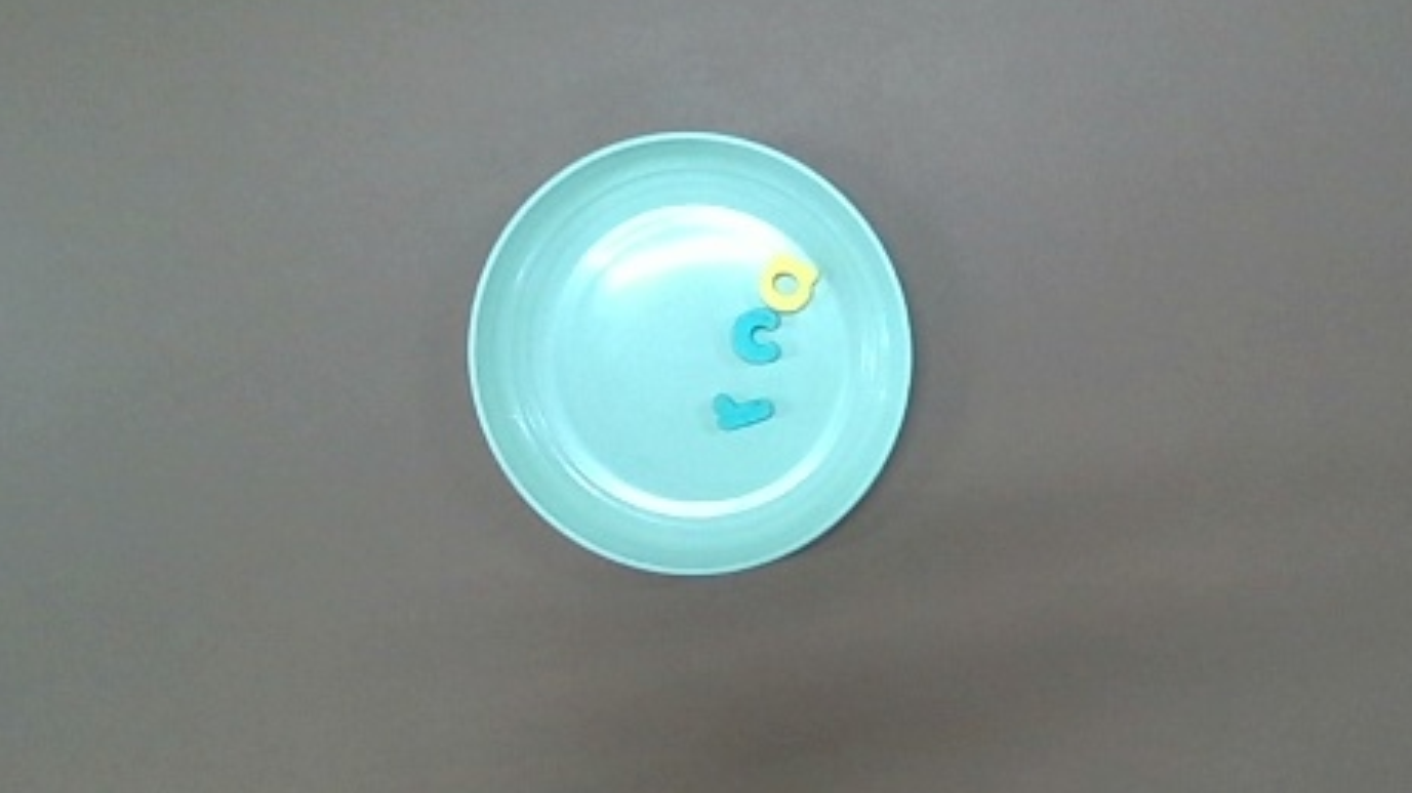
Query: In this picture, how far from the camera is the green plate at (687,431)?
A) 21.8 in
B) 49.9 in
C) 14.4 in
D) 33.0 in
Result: A)
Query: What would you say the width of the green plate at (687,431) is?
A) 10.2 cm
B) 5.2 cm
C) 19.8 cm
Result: C)
